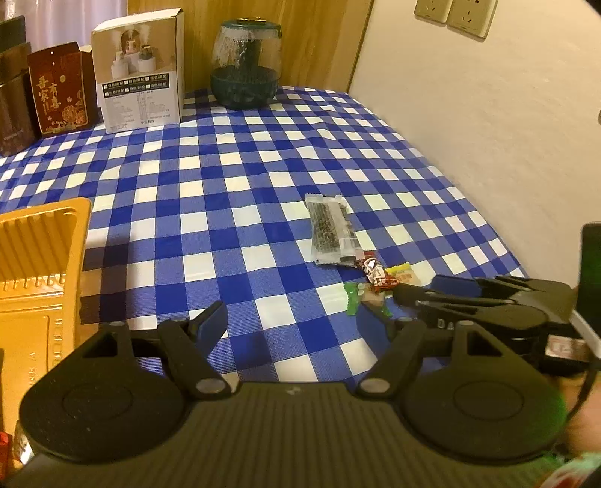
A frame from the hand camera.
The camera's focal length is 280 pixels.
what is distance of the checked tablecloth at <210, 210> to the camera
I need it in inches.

I'd say 11 inches.

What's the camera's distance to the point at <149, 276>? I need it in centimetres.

I'd estimate 22 centimetres.

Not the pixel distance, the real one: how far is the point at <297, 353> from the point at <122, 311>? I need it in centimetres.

Straight line: 15 centimetres.

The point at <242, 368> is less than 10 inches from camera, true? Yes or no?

yes

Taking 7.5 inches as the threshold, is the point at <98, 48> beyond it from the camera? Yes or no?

yes

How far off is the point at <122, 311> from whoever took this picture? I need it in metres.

That's 0.20 metres.

